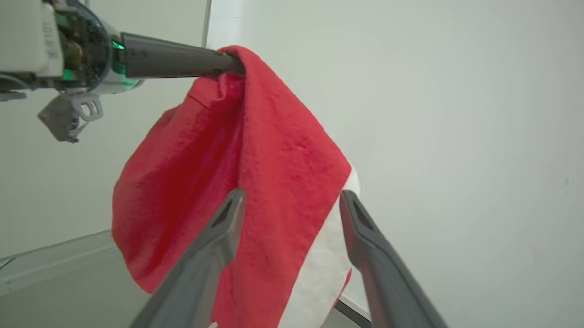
At what distance from the camera does the point at 188,154 appear, in cm?
Answer: approximately 16.5 centimeters
Looking at this photo, is the point at 274,131 farther from the camera than the point at 101,310?
Answer: no
Where along the depth axis is the point at 512,315, counting from the camera, in cm?
Answer: approximately 46.4 centimeters
What's the distance from my viewpoint to the point at 290,215, in cm?
Answer: approximately 13.7 centimeters
what is distance of the point at 224,107 to the camera
(in cm)
Answer: approximately 15.9 centimeters
depth of the point at 454,296
(in cm)
Answer: approximately 53.9 centimeters
